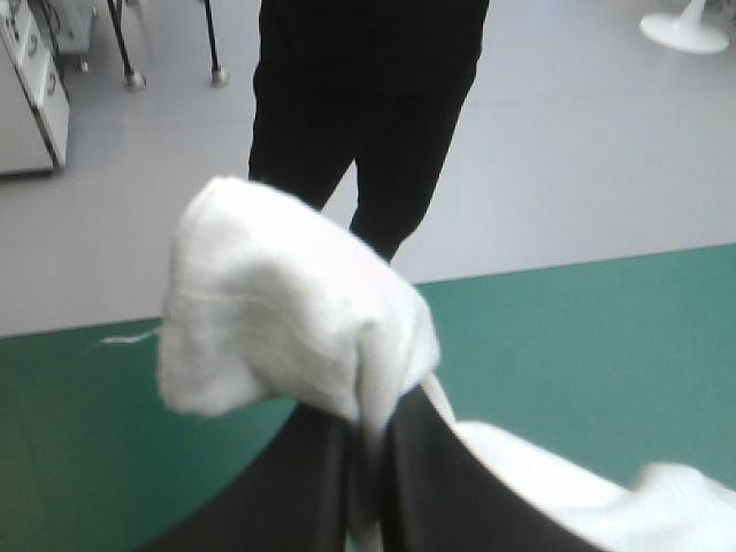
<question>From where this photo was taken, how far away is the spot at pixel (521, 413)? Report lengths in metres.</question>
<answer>0.572</answer>
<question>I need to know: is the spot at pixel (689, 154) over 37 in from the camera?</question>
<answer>yes</answer>
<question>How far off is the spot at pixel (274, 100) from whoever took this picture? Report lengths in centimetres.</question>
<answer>90.2</answer>
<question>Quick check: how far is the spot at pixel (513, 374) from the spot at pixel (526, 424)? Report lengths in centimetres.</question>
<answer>5.7</answer>
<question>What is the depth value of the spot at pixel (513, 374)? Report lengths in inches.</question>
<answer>23.8</answer>
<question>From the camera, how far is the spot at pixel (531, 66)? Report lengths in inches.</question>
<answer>107.2</answer>
